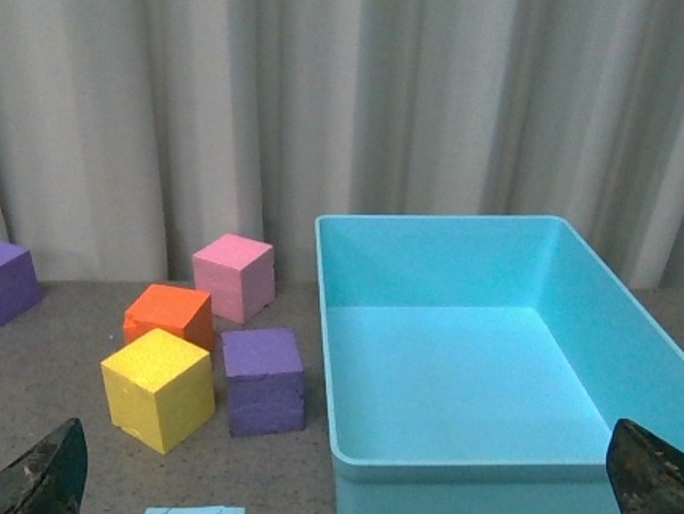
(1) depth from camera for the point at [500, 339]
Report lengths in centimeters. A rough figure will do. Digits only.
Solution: 61
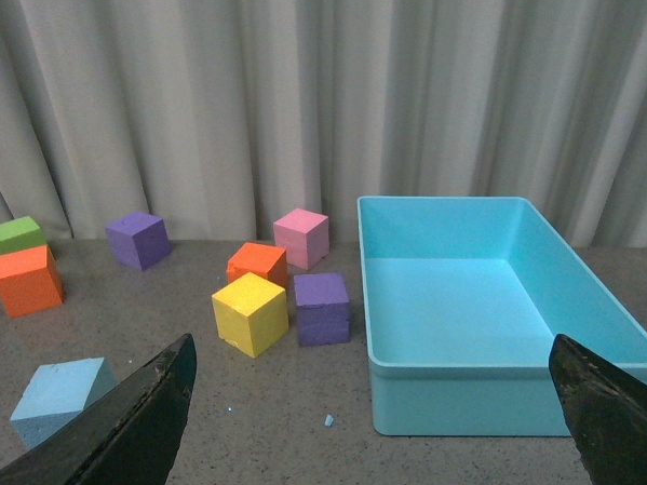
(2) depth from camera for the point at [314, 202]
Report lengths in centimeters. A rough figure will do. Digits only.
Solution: 69
